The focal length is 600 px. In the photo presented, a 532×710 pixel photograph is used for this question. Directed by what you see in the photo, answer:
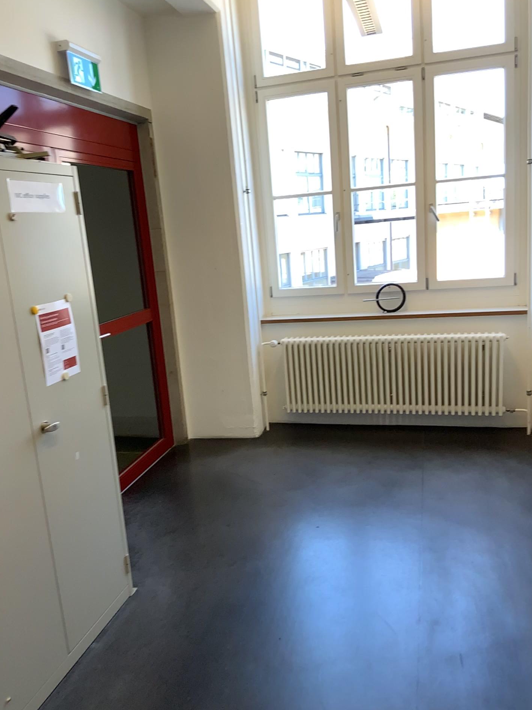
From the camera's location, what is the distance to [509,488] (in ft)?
11.4

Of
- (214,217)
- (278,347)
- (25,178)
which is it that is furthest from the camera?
(278,347)

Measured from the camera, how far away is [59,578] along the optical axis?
2.24 meters

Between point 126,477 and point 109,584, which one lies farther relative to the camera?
point 126,477

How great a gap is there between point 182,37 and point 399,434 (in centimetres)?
322

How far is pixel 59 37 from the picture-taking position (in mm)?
3147

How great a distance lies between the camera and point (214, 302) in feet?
14.7

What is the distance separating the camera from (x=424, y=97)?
427cm

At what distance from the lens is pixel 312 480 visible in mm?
3808

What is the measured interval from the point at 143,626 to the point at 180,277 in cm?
266

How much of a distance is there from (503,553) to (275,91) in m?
3.53

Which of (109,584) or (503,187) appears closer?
(109,584)

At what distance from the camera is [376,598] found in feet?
8.44

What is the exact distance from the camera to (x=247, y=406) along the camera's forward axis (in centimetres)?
464

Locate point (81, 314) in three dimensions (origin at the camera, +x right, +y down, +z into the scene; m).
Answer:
(-0.74, -0.16, 2.40)

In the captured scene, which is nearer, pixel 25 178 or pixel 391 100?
pixel 25 178

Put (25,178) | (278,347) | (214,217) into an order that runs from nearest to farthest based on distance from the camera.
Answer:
(25,178) < (214,217) < (278,347)

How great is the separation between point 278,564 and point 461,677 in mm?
1007

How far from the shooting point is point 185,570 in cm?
291

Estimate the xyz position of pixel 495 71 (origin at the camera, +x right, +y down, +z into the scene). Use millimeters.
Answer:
(1585, -1958, 4123)

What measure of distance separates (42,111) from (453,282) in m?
3.09

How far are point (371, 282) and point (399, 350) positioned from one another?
2.15ft

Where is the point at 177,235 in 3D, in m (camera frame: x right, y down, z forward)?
(-0.66, -0.89, 4.46)
